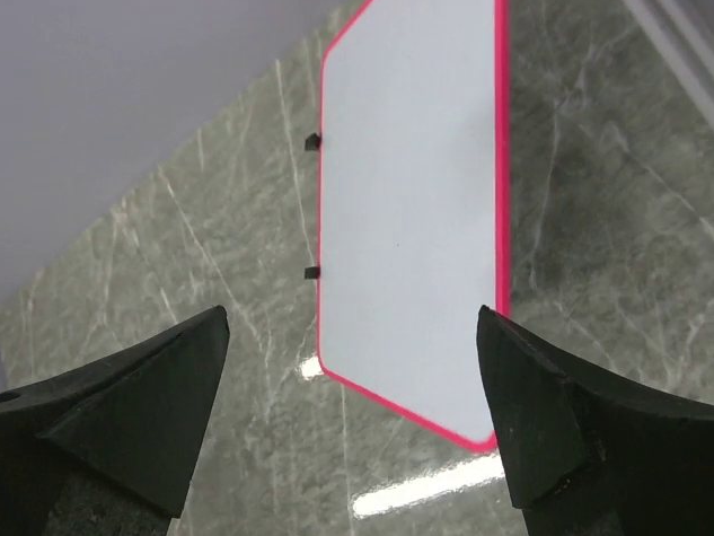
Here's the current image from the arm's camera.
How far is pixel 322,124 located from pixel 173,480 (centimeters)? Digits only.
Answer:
43.6
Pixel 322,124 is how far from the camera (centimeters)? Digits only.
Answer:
49.1
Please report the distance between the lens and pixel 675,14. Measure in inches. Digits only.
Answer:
14.3
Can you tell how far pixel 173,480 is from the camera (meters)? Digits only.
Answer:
0.111
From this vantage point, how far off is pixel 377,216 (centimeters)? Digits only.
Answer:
36.6
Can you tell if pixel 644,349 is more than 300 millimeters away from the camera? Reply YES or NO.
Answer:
YES
